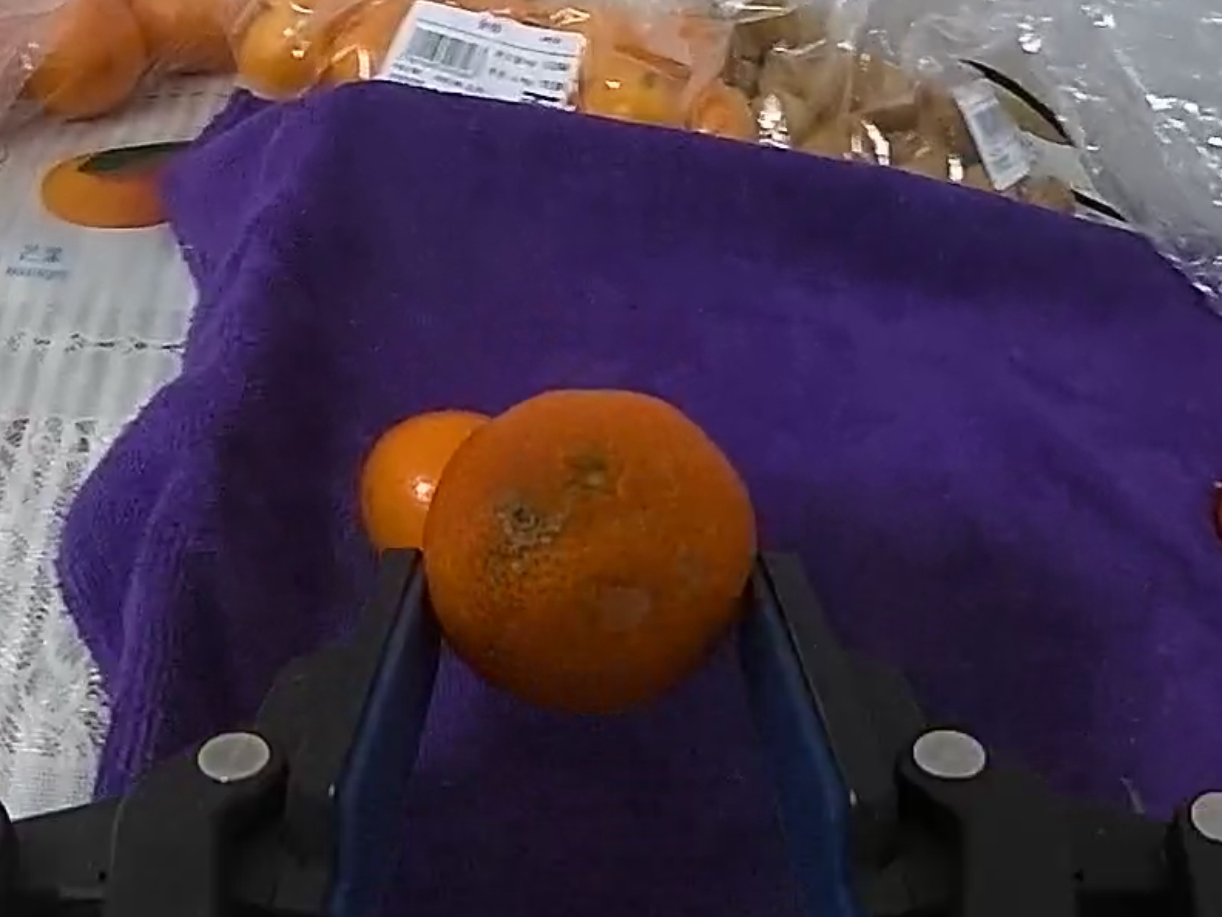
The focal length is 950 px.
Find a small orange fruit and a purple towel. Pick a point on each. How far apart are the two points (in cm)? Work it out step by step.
Small orange fruit: at (588, 542), depth ≈ 10.2 cm
Purple towel: at (983, 409), depth ≈ 23.7 cm
Difference across the image ≈ 10.6 cm
Depth difference = 23.7 - 10.2 = 13.5 cm
Straight-line distance = √(difference across the image² + depth difference²) = √(10.6² + 13.5²) = 17.2 cm
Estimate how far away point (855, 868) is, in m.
0.069
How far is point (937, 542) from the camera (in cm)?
20.1
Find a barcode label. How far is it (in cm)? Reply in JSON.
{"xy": [443, 47], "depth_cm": 27.5}
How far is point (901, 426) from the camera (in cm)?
22.7
